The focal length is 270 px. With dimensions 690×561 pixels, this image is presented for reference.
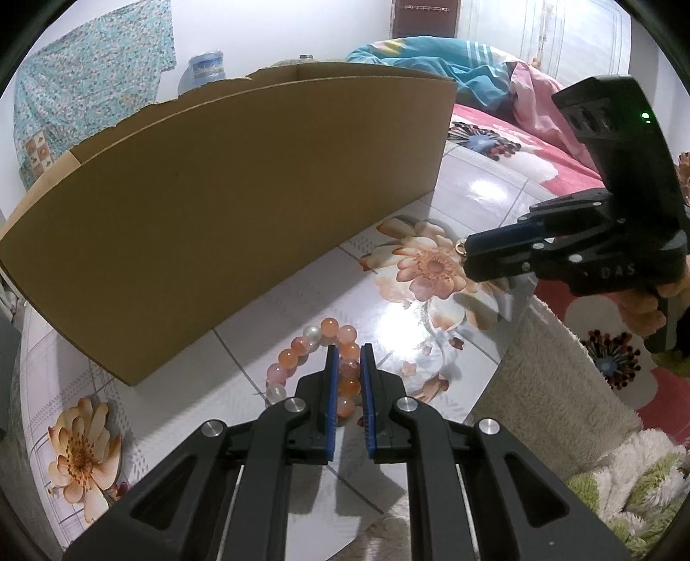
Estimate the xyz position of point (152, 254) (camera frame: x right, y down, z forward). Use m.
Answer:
(-0.077, -0.015, 0.084)

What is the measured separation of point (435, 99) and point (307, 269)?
0.502ft

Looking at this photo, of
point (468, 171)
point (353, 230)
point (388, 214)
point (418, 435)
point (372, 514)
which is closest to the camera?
point (418, 435)

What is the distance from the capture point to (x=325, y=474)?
0.310 ft

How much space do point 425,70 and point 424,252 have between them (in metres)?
0.622

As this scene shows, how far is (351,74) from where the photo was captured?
0.691 feet

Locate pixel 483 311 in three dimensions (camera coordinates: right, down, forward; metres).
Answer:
(0.085, 0.012, 0.149)

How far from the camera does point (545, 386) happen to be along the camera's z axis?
13.7 centimetres

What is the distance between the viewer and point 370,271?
0.549 feet

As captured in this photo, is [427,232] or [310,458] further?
[427,232]

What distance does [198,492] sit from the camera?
0.041m

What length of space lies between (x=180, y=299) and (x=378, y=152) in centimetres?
13.7

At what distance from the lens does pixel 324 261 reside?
0.172 meters

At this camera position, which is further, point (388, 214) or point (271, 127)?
point (388, 214)

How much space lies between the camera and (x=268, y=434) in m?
0.063

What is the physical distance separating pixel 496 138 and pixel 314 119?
1.085 feet

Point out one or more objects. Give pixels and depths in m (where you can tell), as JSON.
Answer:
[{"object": "bead bracelet", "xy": [349, 369]}, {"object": "small gold ring", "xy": [462, 248]}, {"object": "cardboard box", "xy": [224, 207], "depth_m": 0.098}, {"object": "flowered tabletop", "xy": [431, 376], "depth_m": 0.124}]

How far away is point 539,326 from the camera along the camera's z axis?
0.156 m
